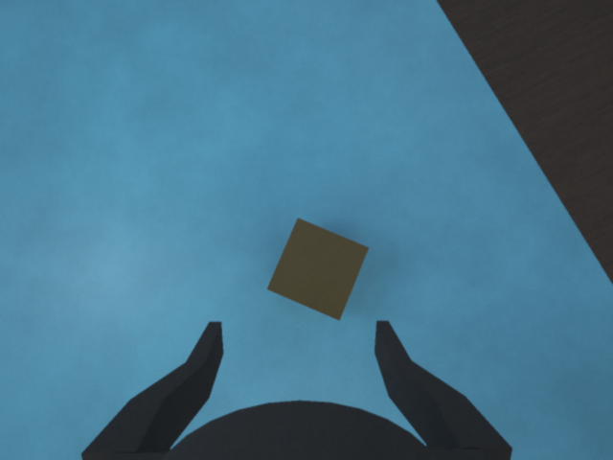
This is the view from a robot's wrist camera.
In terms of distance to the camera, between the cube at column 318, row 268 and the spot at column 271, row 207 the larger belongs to the spot at column 271, row 207.
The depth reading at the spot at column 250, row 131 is 25 cm.
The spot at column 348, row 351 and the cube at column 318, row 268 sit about 7 cm from each other.
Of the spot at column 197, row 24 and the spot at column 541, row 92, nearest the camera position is the spot at column 197, row 24.
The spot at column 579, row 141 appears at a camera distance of 120 cm.
